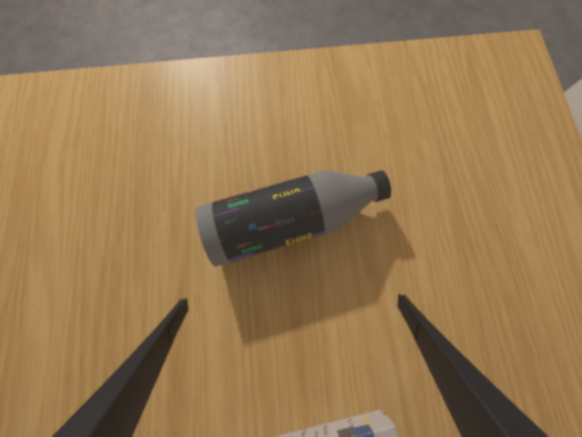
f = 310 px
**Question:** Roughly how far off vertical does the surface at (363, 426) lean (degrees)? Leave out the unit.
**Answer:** 0

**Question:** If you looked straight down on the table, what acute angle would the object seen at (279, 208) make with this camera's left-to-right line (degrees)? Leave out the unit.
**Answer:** 17

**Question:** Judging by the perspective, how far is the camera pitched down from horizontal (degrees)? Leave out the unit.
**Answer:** 74

